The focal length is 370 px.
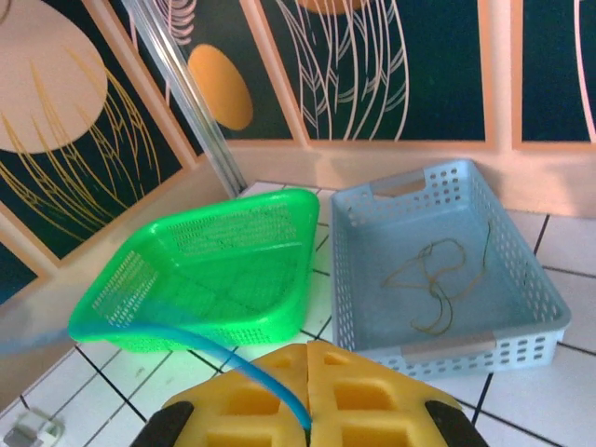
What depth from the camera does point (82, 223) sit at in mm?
694

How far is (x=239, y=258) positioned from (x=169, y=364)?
0.211 m

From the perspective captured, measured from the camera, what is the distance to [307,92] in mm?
616

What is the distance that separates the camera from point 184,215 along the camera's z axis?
0.663 meters

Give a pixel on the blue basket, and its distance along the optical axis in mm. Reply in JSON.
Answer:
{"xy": [372, 279], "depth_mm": 516}

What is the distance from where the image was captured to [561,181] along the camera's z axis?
46.2cm

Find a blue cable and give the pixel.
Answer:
(233, 363)

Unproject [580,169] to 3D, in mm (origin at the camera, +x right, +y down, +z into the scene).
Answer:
(342, -69, 440)

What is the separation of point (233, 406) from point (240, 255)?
0.603m

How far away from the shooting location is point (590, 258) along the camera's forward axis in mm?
428

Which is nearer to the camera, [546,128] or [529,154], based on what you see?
[546,128]

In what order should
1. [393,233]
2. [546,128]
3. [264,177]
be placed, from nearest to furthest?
1. [546,128]
2. [393,233]
3. [264,177]

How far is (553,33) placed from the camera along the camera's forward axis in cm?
37.1

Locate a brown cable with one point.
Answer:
[434, 283]

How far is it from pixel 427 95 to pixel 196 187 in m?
0.561

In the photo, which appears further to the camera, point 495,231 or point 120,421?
point 120,421

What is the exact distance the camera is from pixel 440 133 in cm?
52.0

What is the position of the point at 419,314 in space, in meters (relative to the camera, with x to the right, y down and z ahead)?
(0.149, 0.106, 0.448)

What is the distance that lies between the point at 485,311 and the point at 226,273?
1.336ft

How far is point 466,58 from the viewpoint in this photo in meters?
0.435
